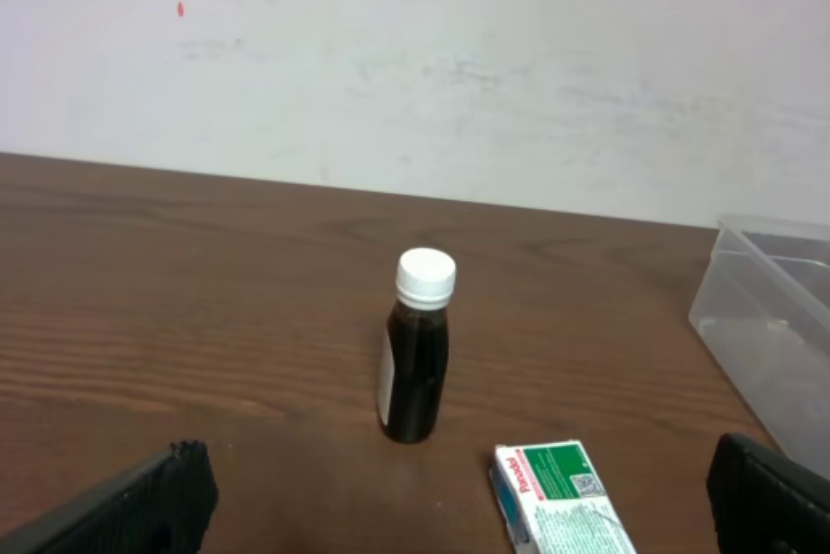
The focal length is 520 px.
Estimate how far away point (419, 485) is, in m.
0.287
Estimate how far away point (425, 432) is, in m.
0.311
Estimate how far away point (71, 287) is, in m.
0.390
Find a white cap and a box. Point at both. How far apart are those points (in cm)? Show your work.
White cap: at (425, 277), depth ≈ 25.9 cm
Box: at (562, 519), depth ≈ 24.5 cm
Gap across the image ≈ 13.1 cm
Depth gap = 25.9 − 24.5 = 1.4 cm
Straight-line distance = √(gap across the image² + depth gap²) = √(13.1² + 1.4²) = 13.2 cm
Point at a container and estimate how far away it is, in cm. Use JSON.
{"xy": [819, 318], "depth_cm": 31.5}
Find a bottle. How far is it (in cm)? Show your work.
Position in the image: (415, 350)
Edges: (383, 342), (447, 348)
Size in the image = √((447 − 383)² + (348 − 342)²) = 64 px
Real size ≈ 3.5 cm
Depth = focal length × real size / size in the image = 520 × 3.5 / 64 = 28.4 cm
